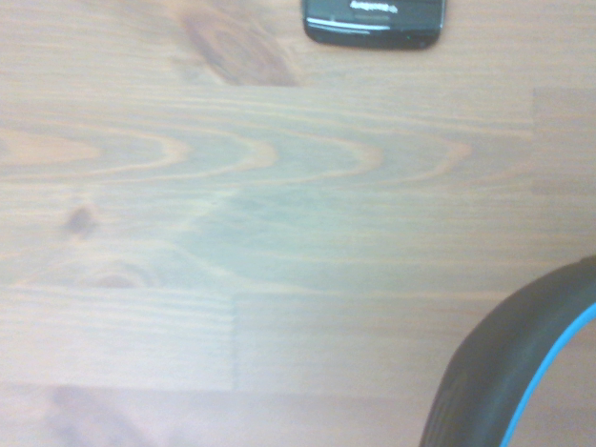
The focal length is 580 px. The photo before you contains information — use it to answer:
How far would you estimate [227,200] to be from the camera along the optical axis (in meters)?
0.253

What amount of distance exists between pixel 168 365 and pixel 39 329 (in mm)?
60

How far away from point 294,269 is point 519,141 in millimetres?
109

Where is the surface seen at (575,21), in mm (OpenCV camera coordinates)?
(115, -84, 242)

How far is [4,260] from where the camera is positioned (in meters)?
0.260

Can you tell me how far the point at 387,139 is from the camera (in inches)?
9.75

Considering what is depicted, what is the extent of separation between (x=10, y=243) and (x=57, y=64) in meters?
0.082

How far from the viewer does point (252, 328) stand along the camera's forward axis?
9.95 inches

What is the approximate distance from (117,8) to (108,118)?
4.9 centimetres

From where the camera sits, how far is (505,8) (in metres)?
0.244

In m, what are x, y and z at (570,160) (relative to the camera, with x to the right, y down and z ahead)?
(0.114, -0.026, 0.243)

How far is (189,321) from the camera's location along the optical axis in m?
0.255

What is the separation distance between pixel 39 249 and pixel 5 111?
0.208ft

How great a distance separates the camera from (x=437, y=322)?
0.812 feet

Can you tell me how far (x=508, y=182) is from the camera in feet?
0.802

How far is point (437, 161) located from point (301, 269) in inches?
2.91

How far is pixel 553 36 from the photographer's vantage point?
0.243 metres

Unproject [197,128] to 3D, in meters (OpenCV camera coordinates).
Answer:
(-0.044, -0.042, 0.253)
